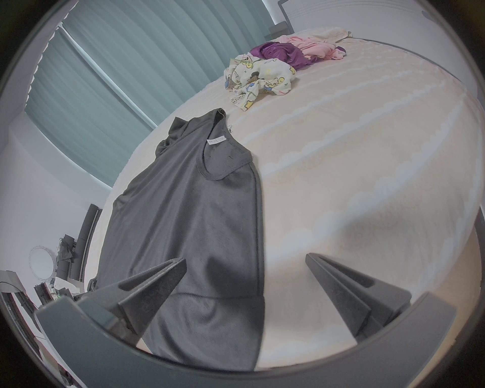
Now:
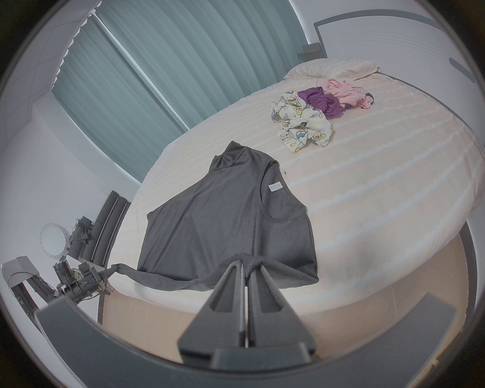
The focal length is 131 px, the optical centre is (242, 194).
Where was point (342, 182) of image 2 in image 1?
[315, 124]
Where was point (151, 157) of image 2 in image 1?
[125, 162]
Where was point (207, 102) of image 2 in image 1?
[174, 96]
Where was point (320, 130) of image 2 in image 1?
[276, 75]
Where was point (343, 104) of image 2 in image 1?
[308, 56]
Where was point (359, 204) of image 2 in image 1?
[353, 149]
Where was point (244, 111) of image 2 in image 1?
[205, 94]
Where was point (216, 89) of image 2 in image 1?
[182, 81]
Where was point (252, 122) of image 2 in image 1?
[208, 100]
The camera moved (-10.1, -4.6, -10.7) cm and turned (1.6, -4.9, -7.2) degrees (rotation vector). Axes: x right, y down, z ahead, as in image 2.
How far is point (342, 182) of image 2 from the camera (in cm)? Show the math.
In image 1: (315, 124)
Lens distortion: too large to triangulate
Depth by eye ≈ 24.0 cm
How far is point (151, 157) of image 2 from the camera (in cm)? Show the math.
In image 1: (125, 162)
Lens distortion: too large to triangulate
Depth by eye ≈ 183.5 cm
